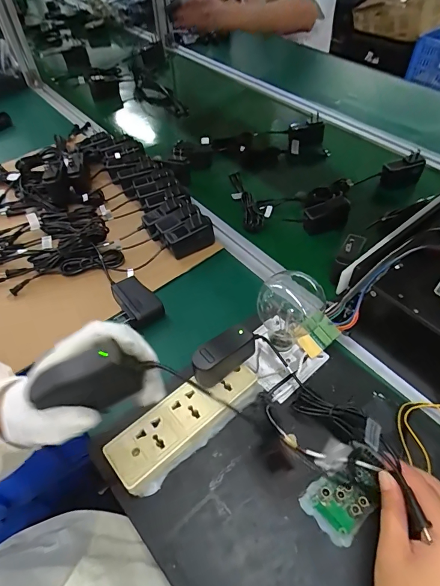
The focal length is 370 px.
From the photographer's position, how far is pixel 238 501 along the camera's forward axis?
354mm

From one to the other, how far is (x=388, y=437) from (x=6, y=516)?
0.731 metres

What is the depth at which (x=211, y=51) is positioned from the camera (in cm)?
126.6

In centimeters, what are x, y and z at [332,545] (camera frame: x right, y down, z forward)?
(10.2, 22.8, 32.9)

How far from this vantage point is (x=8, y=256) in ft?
1.824

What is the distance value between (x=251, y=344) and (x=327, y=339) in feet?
0.328

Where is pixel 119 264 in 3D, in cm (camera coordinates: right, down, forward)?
(-15.3, -4.4, 55.9)

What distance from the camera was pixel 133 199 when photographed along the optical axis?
0.636 meters

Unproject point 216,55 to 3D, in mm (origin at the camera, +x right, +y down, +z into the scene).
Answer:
(-13, -821, 1279)

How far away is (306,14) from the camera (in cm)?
111.5

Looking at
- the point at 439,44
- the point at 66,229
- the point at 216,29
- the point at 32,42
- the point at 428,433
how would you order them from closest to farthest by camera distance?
the point at 428,433, the point at 66,229, the point at 216,29, the point at 32,42, the point at 439,44

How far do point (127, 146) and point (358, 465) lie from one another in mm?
651

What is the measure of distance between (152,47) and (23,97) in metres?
0.431

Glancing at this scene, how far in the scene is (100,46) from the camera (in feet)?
4.582

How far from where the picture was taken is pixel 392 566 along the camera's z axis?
28.0 cm

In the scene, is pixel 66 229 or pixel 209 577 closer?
pixel 209 577

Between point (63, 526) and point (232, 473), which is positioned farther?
point (63, 526)

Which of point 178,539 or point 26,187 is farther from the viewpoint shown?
point 26,187

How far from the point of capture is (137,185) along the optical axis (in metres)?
0.651

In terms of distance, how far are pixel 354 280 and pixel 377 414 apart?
17.9 cm

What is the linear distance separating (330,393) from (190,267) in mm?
272

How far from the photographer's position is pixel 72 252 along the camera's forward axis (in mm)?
546

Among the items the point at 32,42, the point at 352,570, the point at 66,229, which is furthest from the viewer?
the point at 32,42
